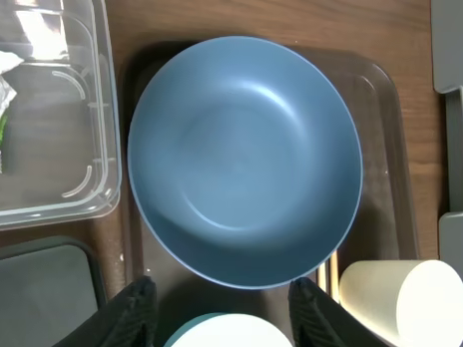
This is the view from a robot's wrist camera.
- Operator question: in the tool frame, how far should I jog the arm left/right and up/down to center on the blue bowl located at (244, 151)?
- Right 2cm, then down 4cm.
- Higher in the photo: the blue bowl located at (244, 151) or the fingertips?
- The blue bowl located at (244, 151).
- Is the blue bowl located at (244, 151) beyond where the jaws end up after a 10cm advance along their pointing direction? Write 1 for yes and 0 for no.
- 1
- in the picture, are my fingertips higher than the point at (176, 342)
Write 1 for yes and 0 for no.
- 1.
